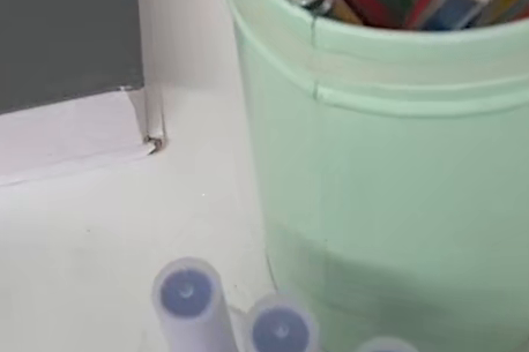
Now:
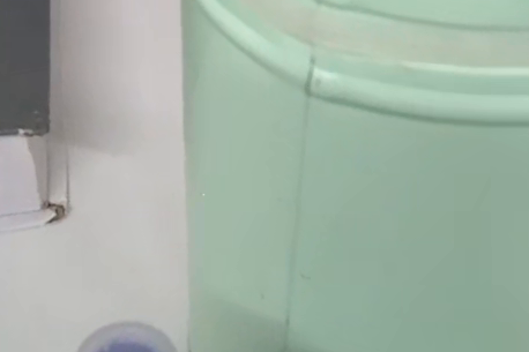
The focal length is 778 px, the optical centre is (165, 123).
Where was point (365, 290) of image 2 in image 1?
[375, 219]
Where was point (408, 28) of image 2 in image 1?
[375, 64]
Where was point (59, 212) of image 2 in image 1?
[158, 144]
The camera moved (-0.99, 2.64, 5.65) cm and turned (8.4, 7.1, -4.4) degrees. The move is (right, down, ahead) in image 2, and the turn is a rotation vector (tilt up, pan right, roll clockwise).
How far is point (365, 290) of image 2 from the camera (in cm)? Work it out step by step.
Match in image 1: (375, 219)
Lens distortion: small, but non-square pixels can throw off triangulation
Depth ≈ 13.8 cm
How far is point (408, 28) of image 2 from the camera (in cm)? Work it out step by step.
Match in image 1: (375, 64)
Lens distortion: small, but non-square pixels can throw off triangulation
Depth ≈ 10.3 cm
